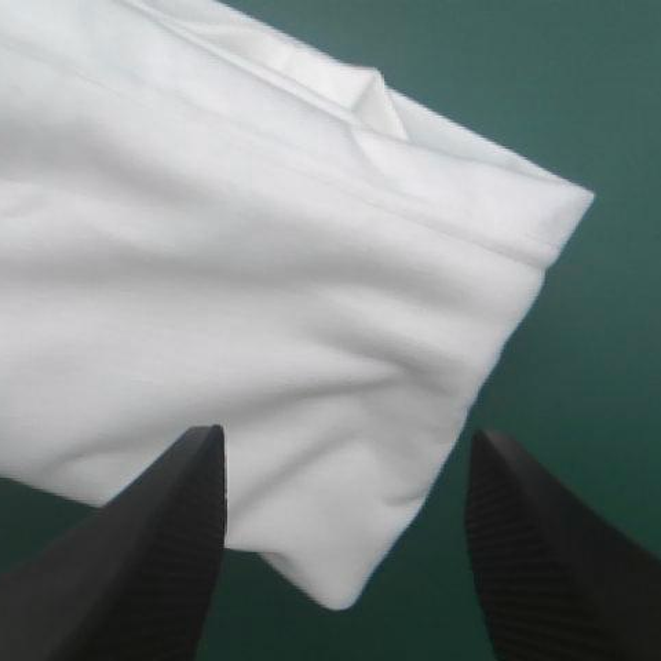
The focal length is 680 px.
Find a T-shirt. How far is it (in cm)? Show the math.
Location: (175, 233)
Edges: (96, 504), (272, 27)
Span in pixels = sqrt((272 - 96)^2 + (504 - 27)^2) = 508 px
True span: about 15.9 cm
Depth = focal length * true span / span in pixels = 680 * 15.9 / 508 = 21.3 cm
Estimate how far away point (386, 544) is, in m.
0.220
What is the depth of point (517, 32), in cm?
19.8
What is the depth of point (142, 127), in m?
0.199
